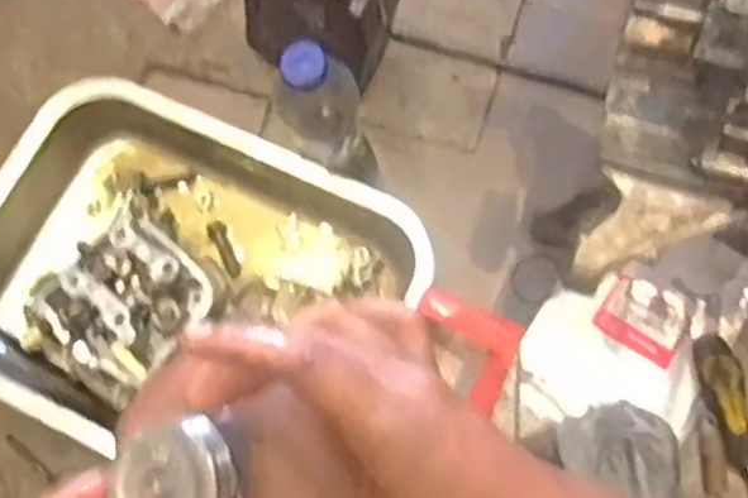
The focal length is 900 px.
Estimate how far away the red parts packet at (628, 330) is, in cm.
73.7
